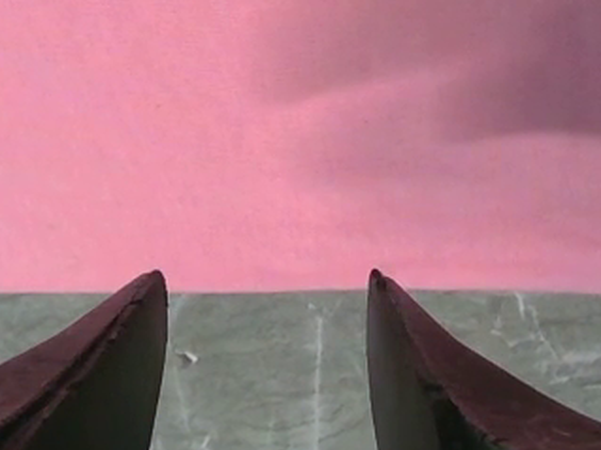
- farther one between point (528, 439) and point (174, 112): Point (174, 112).
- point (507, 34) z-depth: 0.154 meters.
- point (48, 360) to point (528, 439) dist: 0.061 meters.
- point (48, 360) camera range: 0.098 meters.
